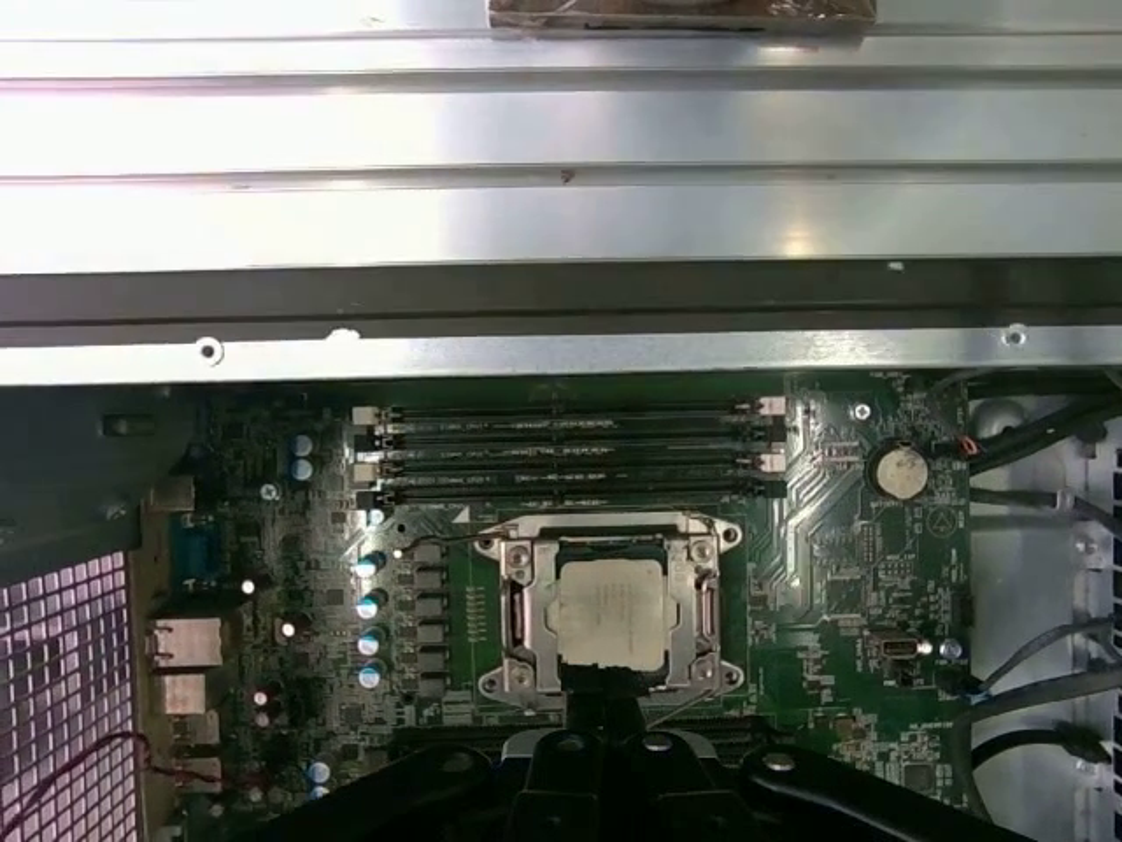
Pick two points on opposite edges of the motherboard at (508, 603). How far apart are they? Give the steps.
Physical span ≈ 30.7 cm
Opposite edges: (160, 614), (967, 589)
Span in the image = √((967 − 160)² + (614 − 589)²) = 807 px
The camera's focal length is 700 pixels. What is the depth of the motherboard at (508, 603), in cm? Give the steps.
Depth = focal length × physical span ÷ span in the image = 700 × 30.7 ÷ 807 = 26.6 cm
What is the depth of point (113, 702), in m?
0.22
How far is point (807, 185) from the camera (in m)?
0.30
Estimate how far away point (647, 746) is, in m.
0.12
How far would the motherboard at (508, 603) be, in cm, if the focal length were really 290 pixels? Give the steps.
Depth = focal length × physical span ÷ span in the image = 290 × 30.7 ÷ 807 = 11.0 cm
